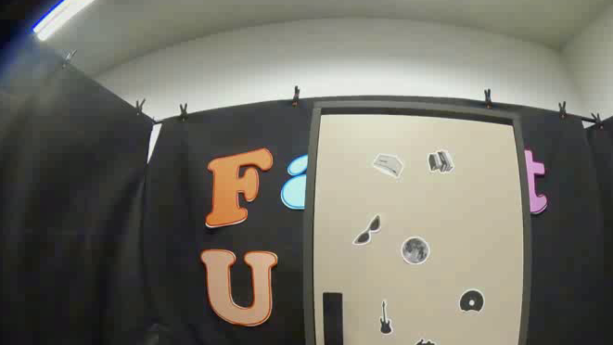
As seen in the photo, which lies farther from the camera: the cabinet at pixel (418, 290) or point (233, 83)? point (233, 83)
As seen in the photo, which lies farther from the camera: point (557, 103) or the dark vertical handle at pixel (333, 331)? point (557, 103)
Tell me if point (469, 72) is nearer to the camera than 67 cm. no
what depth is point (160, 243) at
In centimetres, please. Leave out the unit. 107.4
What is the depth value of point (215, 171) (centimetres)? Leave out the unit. 115.7
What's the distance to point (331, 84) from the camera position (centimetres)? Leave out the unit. 130.3
